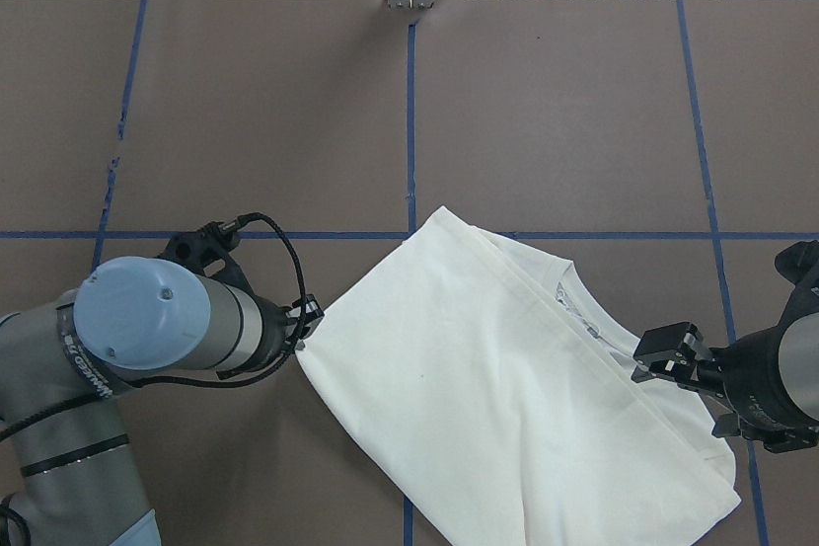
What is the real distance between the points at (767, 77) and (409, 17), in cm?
52.6
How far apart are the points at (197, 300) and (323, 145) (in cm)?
51.2
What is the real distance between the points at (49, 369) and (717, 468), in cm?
68.3
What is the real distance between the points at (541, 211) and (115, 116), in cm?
60.1
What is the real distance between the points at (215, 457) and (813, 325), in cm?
62.4
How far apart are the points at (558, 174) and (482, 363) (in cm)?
29.3
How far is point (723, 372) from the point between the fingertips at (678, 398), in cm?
12.3
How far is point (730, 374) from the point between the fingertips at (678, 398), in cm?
13.3
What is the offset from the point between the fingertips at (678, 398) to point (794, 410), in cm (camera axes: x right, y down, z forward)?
2.2, -1.0, -16.0
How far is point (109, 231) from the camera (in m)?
0.895
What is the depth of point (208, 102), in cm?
97.2
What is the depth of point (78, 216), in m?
0.902
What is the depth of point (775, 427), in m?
0.501
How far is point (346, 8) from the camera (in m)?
1.031
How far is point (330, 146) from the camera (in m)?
0.942
